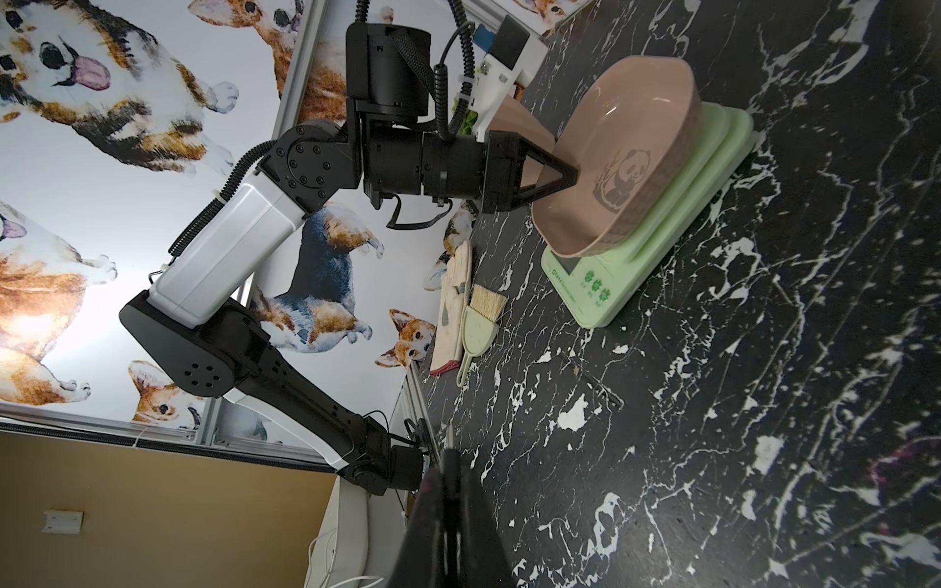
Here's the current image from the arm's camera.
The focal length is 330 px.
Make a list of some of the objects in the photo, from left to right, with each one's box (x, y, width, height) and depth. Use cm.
1. beige cloth: [430, 241, 42, 135]; 66.1 cm
2. small brush: [457, 285, 51, 103]; 53.0 cm
3. small green dustpan: [457, 306, 41, 82]; 52.6 cm
4. green kitchen scale: [541, 103, 214, 225]; 29.2 cm

